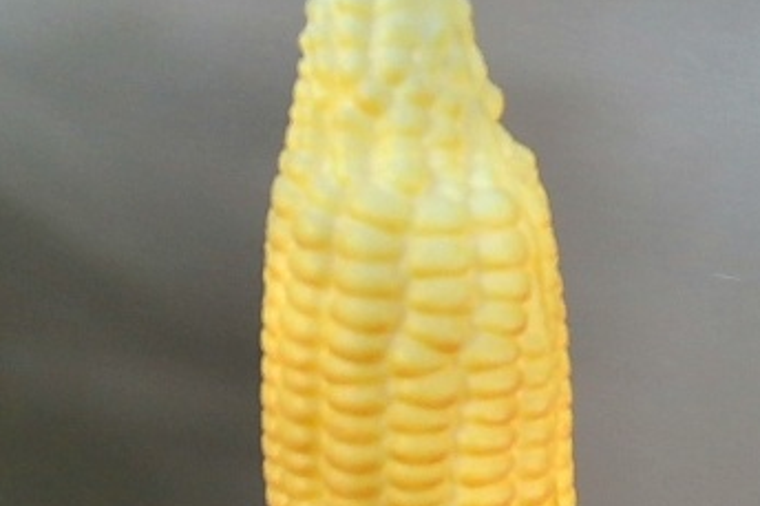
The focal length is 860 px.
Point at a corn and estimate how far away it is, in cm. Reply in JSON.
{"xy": [416, 367], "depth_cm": 10.0}
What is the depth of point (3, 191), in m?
0.376
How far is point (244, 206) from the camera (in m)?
0.367
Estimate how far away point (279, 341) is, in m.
0.108
